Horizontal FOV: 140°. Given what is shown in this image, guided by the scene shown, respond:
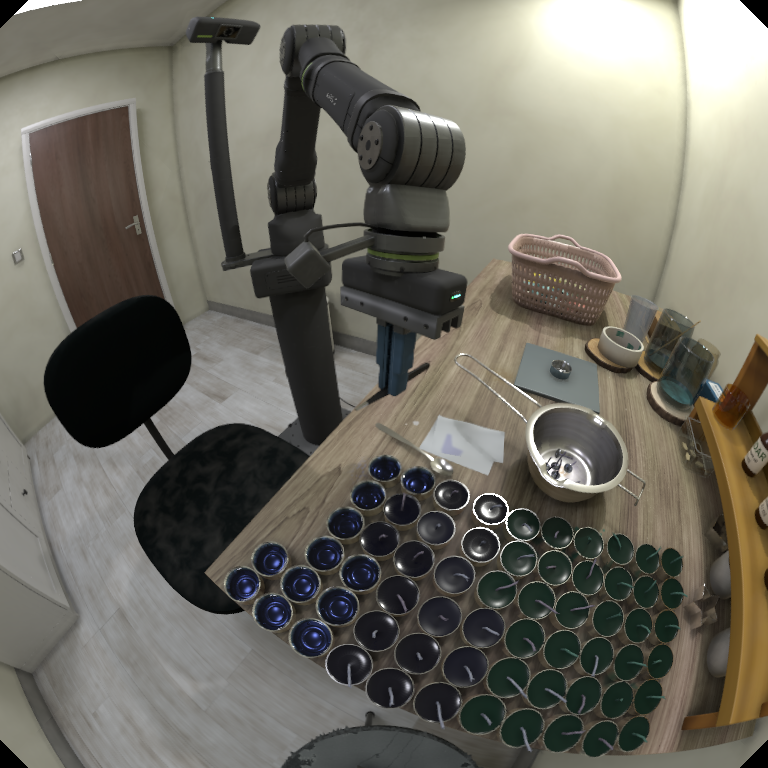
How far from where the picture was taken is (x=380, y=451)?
0.382 m

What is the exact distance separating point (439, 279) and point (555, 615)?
0.308m

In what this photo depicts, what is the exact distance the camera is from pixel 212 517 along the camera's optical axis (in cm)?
58.9

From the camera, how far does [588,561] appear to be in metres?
0.234

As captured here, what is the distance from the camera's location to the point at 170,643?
62.2cm

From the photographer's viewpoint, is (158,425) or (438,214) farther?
(158,425)

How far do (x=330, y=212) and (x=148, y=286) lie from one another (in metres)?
1.635

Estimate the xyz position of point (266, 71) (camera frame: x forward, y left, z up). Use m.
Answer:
(1.060, 0.663, 1.764)

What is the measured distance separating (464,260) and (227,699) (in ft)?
6.180

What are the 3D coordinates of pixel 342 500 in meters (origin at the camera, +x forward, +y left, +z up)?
(0.327, 0.045, -0.127)

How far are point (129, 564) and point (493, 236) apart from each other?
2.026 meters

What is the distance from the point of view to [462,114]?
0.908 meters

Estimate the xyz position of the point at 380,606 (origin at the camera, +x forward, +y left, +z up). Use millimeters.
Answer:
(223, 3, -190)

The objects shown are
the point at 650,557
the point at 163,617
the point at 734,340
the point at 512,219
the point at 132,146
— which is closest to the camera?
the point at 650,557

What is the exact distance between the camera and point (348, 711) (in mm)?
537

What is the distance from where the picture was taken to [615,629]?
0.171 m

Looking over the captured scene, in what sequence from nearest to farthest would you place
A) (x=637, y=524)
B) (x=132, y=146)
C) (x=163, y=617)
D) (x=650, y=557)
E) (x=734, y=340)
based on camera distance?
(x=650, y=557)
(x=637, y=524)
(x=734, y=340)
(x=163, y=617)
(x=132, y=146)

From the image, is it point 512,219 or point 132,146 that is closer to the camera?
point 512,219

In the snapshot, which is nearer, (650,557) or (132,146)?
(650,557)

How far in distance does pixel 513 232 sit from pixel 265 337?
1744mm

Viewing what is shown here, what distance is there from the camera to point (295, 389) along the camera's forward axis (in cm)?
102.0

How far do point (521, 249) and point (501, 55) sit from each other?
0.865 meters

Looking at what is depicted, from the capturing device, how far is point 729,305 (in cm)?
40.2
